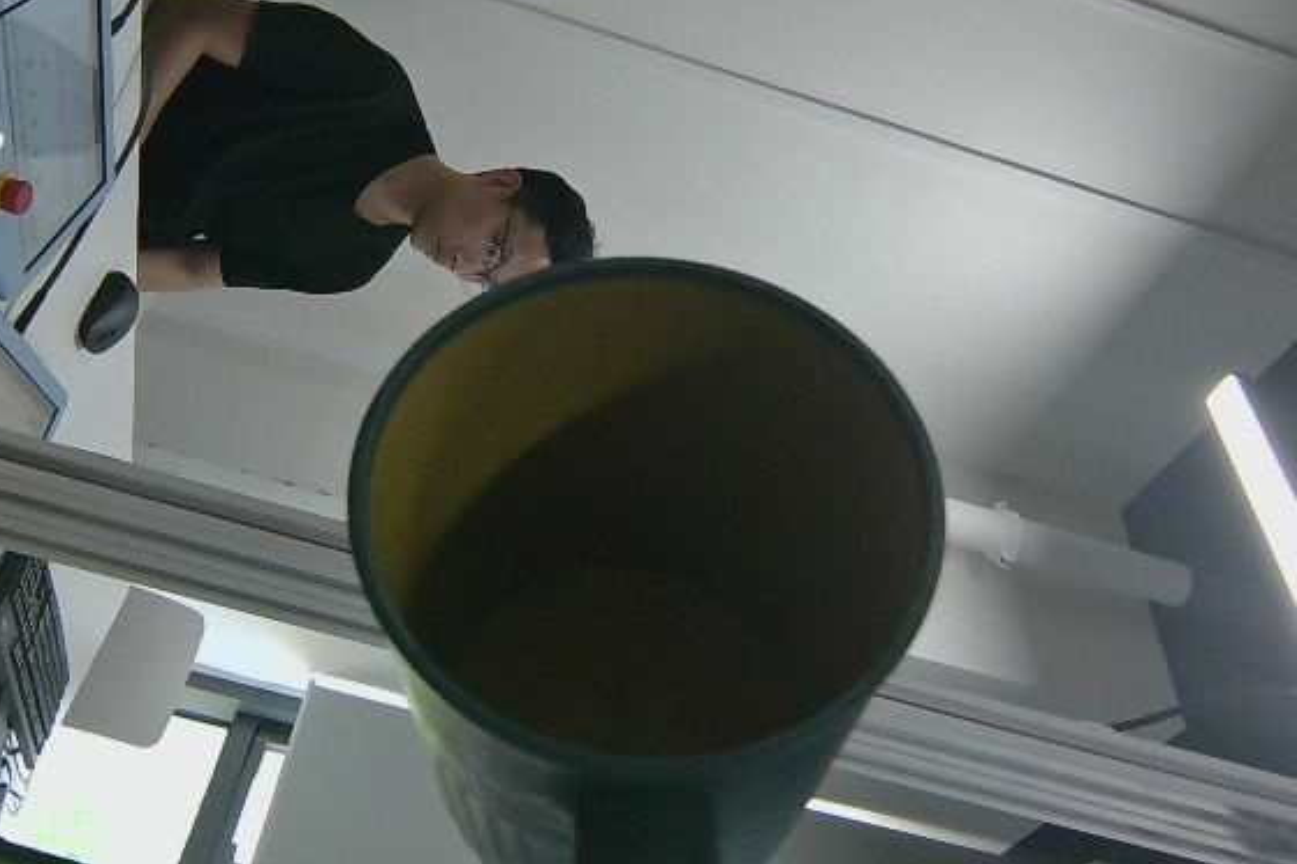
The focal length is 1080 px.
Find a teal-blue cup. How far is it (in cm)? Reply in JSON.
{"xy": [645, 492], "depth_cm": 20.4}
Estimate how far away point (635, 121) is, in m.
2.52
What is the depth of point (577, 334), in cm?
17.4
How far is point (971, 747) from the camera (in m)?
0.56
